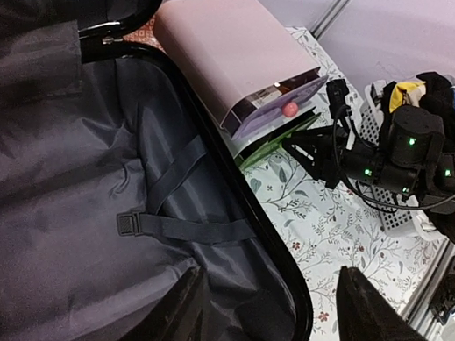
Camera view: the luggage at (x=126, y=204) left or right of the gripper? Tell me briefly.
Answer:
It's left for the luggage at (x=126, y=204).
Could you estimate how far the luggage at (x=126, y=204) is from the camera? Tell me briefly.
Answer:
About 33.2 cm from the camera.
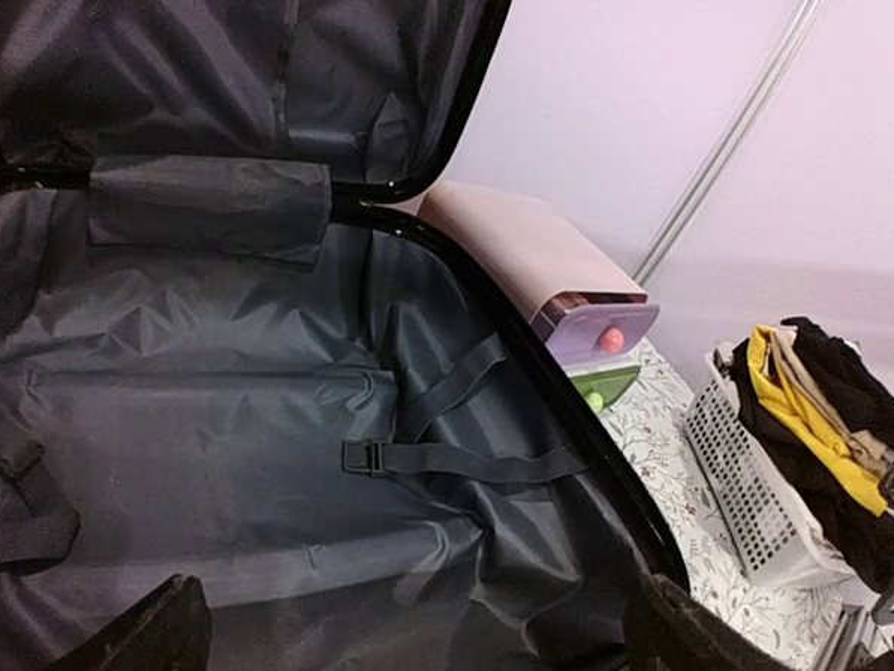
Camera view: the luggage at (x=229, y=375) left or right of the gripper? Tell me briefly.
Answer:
It's left for the luggage at (x=229, y=375).
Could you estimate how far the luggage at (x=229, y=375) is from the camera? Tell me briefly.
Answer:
About 37.1 cm from the camera.
